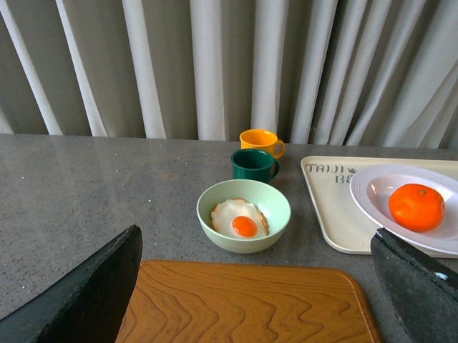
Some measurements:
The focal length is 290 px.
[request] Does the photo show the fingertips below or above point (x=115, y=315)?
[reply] above
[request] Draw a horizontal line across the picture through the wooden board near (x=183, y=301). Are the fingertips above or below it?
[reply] above
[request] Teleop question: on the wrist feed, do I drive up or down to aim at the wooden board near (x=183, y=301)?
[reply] down
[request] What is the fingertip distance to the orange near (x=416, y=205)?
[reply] about 0.400 metres
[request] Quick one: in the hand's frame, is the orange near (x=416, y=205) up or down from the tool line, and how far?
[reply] down by 0.170 metres
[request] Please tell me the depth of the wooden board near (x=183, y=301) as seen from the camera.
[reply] about 0.316 metres
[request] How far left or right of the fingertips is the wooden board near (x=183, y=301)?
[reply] left by 0.059 metres
